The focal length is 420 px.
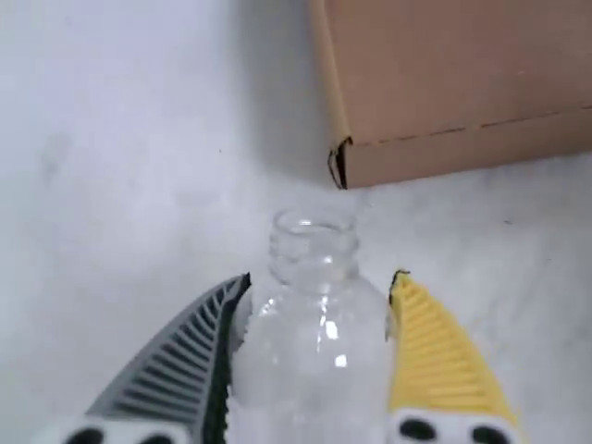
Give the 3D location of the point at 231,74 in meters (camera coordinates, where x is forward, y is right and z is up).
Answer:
(0.199, -0.031, 0.070)

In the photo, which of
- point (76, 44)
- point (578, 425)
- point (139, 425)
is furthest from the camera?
point (76, 44)

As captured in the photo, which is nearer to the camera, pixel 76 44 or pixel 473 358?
pixel 473 358

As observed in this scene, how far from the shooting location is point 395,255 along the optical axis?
0.558 feet

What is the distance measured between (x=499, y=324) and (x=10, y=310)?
0.202 m

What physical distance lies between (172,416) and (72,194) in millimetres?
130

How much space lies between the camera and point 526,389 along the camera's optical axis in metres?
0.153

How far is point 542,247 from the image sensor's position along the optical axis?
0.550ft

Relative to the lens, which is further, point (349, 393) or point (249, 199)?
point (249, 199)

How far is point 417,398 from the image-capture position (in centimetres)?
10.8

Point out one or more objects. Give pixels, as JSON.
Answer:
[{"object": "uncapped bottle", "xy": [318, 324]}]

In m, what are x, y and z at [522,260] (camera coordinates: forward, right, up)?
(0.168, 0.090, -0.015)

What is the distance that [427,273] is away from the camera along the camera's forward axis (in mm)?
169

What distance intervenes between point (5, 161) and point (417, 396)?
7.99 inches

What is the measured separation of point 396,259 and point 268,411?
7.9 centimetres

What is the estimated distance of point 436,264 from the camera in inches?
6.69

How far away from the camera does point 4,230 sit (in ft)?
0.612

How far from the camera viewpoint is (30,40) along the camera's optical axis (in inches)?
8.34
